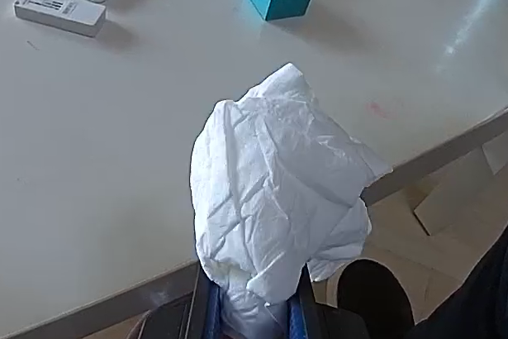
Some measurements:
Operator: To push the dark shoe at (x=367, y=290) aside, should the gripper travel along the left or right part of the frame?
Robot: Right.
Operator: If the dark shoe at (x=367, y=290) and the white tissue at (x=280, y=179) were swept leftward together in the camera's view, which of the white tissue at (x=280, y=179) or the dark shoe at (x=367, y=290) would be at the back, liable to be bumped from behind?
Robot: The dark shoe.
